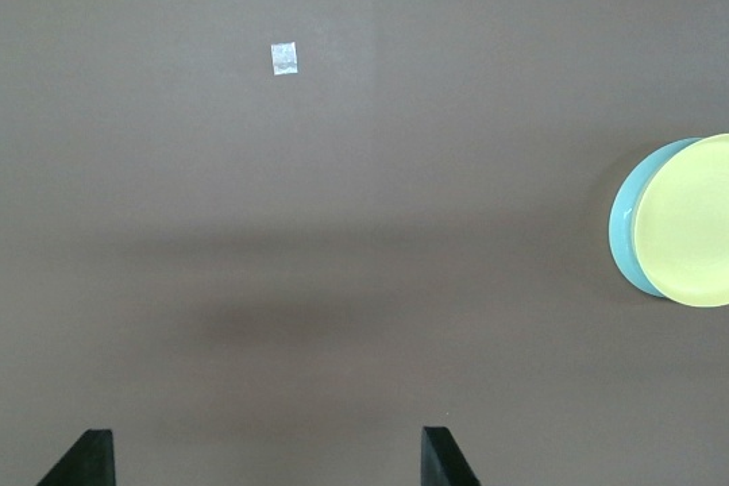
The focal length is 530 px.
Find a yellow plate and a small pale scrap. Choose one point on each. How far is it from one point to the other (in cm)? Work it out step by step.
Yellow plate: at (682, 212), depth ~ 54.3 cm
Small pale scrap: at (284, 53), depth ~ 52.1 cm
Difference in the image plane ~ 44.5 cm
Depth difference = 54.3 - 52.1 = 2.2 cm
Total distance = sqrt(difference in the image plane**2 + depth difference**2) = sqrt(44.5**2 + 2.2**2) = 44.6 cm
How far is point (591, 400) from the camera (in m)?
0.63
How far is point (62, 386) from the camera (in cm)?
59.7
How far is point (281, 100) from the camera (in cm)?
53.2
